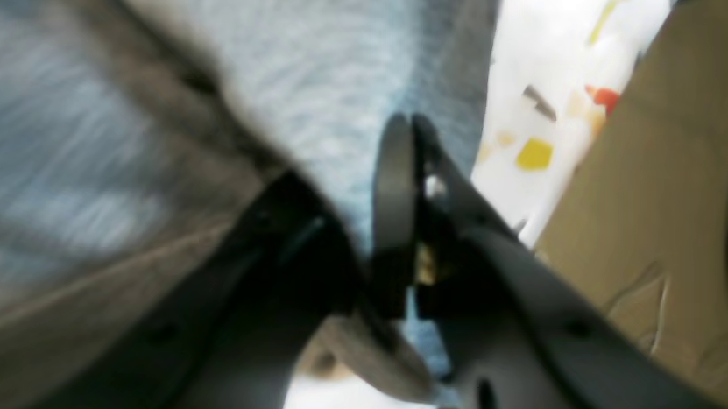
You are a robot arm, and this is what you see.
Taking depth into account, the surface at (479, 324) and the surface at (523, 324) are 1.4cm apart.
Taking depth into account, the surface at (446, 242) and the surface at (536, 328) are 2.7cm apart.
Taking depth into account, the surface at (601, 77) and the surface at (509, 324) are 13.7cm apart.
